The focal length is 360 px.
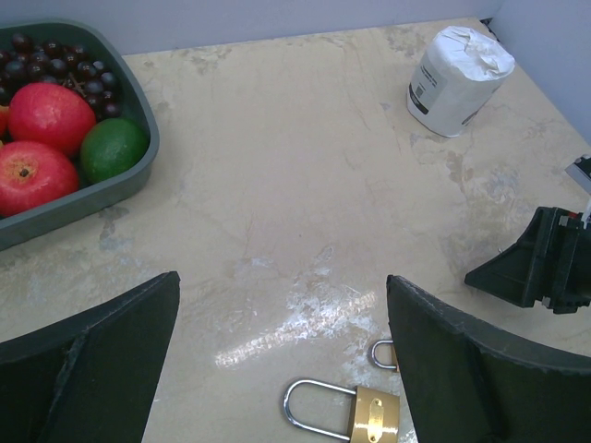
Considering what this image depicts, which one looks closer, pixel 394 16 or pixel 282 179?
pixel 282 179

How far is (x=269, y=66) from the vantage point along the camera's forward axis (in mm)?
552

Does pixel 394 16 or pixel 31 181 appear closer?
pixel 31 181

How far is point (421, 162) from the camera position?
20.57 inches

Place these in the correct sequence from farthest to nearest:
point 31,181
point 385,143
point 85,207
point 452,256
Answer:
point 385,143
point 452,256
point 85,207
point 31,181

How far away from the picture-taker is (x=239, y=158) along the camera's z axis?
1.523 feet

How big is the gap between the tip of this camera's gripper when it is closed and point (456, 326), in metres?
0.075

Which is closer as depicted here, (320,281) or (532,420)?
(532,420)

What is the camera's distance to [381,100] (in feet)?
1.861

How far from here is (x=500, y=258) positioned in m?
0.383

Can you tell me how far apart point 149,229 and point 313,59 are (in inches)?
14.88

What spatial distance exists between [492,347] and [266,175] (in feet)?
1.323

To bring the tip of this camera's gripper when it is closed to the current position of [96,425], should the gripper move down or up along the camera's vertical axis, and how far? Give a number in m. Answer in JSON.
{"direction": "down", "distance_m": 0.025}

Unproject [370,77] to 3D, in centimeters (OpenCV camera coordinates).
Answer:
(11.3, -23.9, 58.6)

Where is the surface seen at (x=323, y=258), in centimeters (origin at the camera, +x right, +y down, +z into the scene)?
(2.6, 4.0, 42.3)

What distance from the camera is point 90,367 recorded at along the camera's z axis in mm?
85

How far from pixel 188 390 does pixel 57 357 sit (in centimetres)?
29.6

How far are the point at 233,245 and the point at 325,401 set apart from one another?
190mm

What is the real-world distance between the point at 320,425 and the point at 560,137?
2.010ft

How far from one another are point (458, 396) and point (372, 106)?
0.528 meters

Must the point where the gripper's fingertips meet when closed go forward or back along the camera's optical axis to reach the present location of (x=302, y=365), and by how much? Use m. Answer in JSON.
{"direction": "forward", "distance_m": 0.216}

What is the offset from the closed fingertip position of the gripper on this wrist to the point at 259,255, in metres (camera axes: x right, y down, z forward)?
(-0.039, 0.011, 0.261)

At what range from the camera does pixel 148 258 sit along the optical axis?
383 mm

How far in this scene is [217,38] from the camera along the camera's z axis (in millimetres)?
545

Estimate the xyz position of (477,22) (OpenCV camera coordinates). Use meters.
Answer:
(0.365, -0.418, 0.736)

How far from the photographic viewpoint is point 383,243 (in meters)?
0.449

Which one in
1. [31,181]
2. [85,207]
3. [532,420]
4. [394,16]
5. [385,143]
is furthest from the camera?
[394,16]
